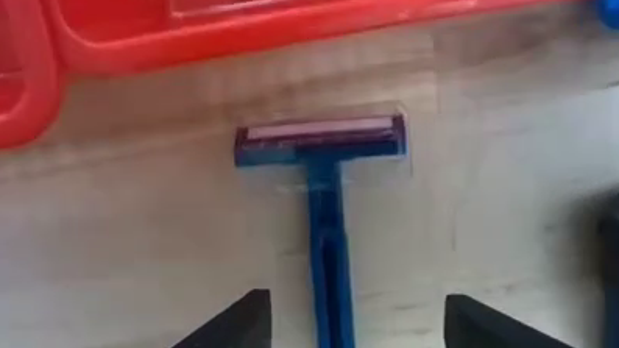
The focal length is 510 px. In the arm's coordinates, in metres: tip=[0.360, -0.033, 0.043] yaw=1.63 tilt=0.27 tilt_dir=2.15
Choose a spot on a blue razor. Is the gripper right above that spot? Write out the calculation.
Blue razor: pixel (329, 276)
Going straight down, the gripper lands at: (324, 272)
Gap right in the picture ≈ 0.002 m
Gap up in the picture ≈ -0.001 m
Picture right, in the arm's axes = (cos(yaw), sin(yaw)) = (cos(1.63), sin(1.63)) = (-0.059, 0.998)
Picture up, in the arm's axes = (-sin(yaw), cos(yaw)) = (-0.998, -0.059)
Move = gap right · picture right + gap up · picture up = 0.002 · (-0.059, 0.998) + (-0.001) · (-0.998, -0.059) = (0.001, 0.002) m
Target = tip + move = (0.360, -0.033) + (0.001, 0.002) = (0.361, -0.031) m
Distance to move = √(0.001² + 0.002²) = 0.002 m
Lined up (within 0.02 m)? 0.002 < 0.02, so yes
